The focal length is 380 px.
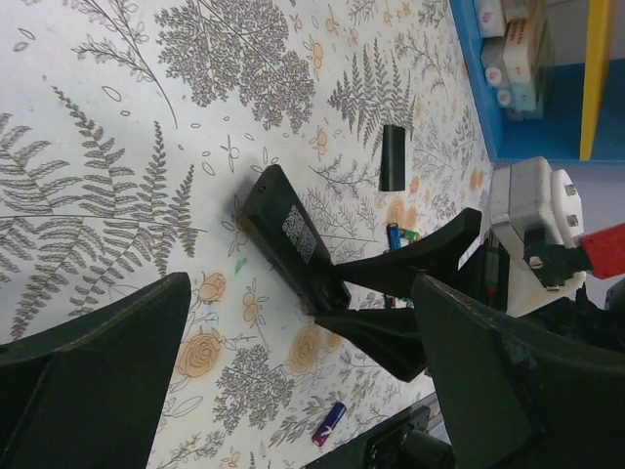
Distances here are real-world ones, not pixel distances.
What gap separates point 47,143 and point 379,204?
0.281 meters

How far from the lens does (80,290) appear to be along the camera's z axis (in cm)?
16.5

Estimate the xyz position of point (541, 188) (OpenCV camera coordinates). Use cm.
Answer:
(10.3, -2.2, 16.5)

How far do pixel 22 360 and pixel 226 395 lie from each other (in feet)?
0.634

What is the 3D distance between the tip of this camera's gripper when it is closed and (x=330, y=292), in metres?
0.142

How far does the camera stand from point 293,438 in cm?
31.3

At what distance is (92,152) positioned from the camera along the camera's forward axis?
0.526ft

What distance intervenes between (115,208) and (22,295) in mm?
50

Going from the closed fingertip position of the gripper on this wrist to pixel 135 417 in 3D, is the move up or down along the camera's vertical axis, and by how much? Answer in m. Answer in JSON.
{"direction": "down", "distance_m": 0.031}

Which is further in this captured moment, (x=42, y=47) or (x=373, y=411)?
(x=373, y=411)

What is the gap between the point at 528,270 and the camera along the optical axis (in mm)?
175

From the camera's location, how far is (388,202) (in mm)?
382

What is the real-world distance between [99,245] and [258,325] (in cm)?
12.1

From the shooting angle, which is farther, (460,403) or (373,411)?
(373,411)

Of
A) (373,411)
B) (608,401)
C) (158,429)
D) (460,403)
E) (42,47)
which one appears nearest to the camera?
(608,401)

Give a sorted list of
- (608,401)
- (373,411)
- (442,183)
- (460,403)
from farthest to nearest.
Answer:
1. (442,183)
2. (373,411)
3. (460,403)
4. (608,401)

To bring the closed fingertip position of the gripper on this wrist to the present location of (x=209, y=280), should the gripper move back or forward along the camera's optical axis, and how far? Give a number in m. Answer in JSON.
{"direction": "forward", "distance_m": 0.071}

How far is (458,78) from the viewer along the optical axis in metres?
0.488

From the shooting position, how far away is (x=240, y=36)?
212mm

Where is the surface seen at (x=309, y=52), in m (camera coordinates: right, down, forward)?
(0.003, -0.126, 0.258)

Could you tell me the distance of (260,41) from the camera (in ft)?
0.734

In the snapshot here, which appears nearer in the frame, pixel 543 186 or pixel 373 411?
pixel 543 186

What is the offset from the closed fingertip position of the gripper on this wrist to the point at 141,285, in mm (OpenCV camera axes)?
(-79, 5, 38)

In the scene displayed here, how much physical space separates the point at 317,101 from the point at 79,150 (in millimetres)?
167

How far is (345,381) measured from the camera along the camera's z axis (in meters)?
0.367

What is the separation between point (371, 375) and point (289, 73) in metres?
0.315

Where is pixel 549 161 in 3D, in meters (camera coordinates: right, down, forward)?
(0.395, -0.123, 0.612)
